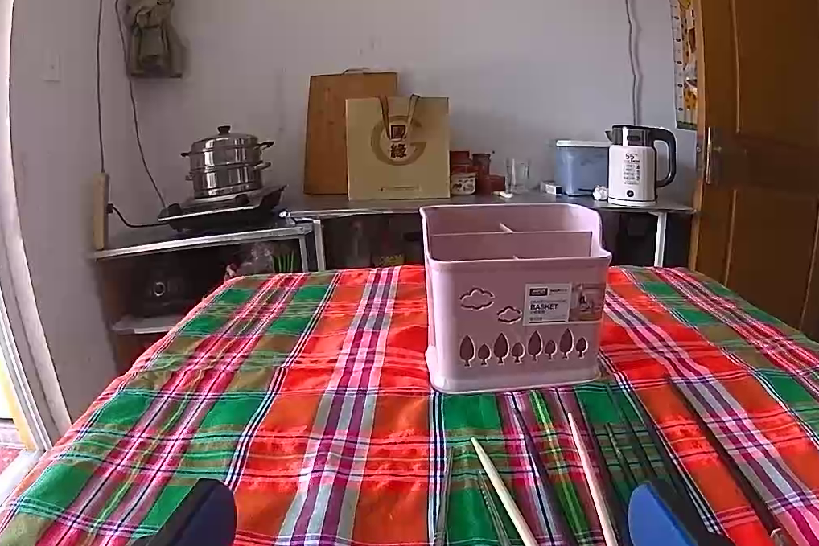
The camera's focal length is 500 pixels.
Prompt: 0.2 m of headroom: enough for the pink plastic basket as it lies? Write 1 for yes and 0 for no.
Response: 1

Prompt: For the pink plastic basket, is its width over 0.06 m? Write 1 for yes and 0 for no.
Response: 1

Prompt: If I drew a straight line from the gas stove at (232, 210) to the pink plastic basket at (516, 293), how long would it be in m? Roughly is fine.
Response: ~1.13 m.

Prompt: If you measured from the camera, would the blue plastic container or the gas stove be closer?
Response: The gas stove.

